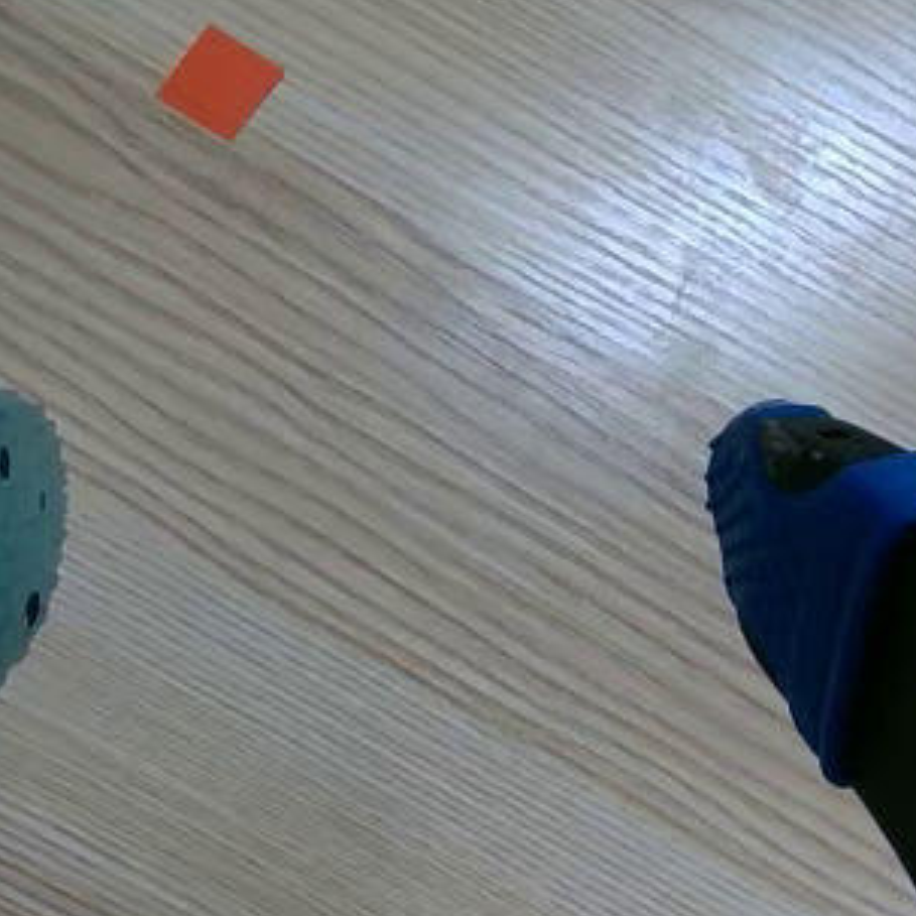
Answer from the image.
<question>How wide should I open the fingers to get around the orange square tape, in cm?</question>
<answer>1.9cm</answer>
